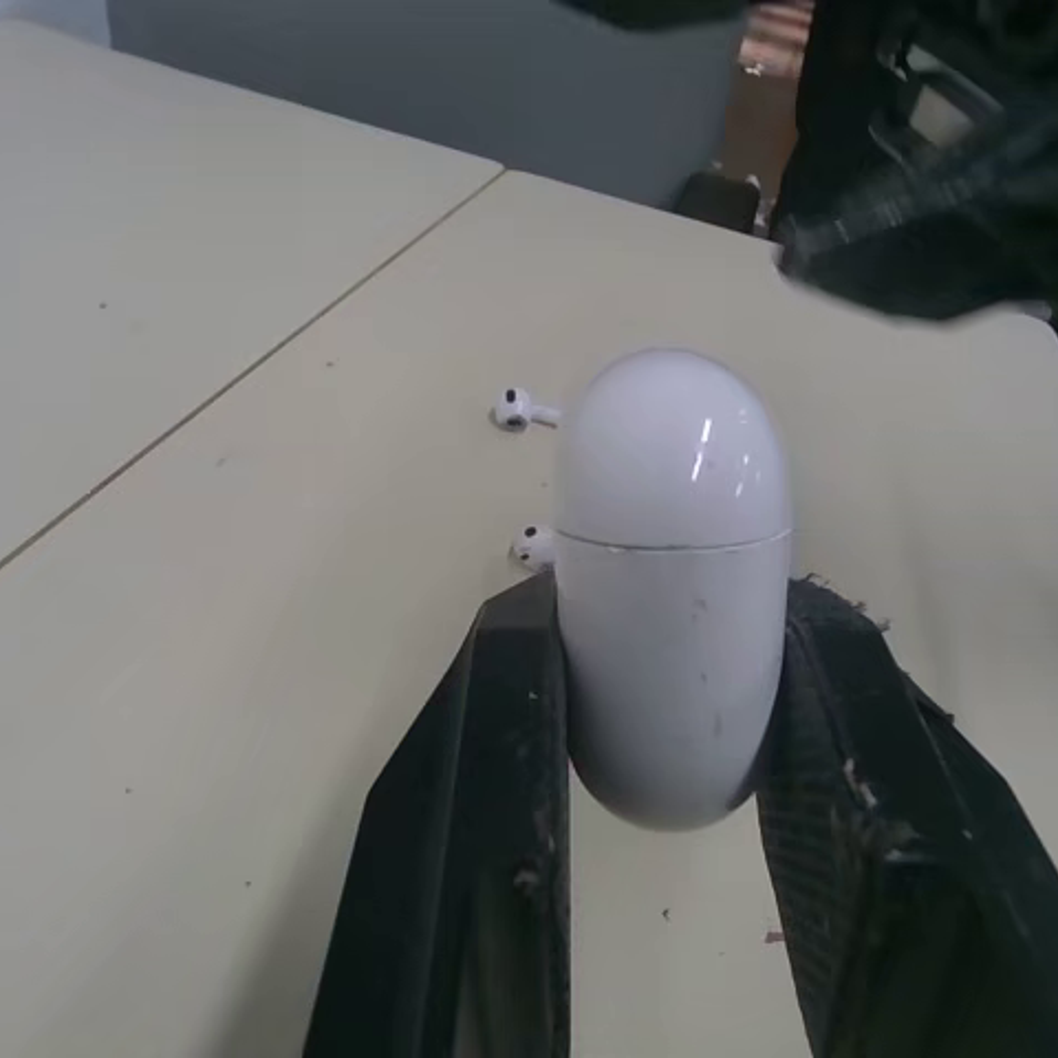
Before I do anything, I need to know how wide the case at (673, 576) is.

About 2.0 centimetres.

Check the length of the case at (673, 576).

About 4.2 centimetres.

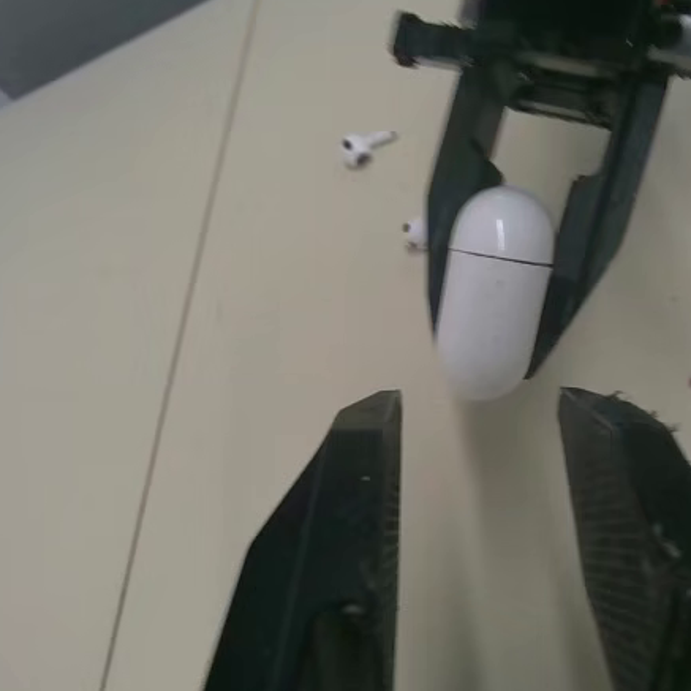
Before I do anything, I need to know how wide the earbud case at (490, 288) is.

About 2.1 centimetres.

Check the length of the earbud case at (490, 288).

About 4.6 centimetres.

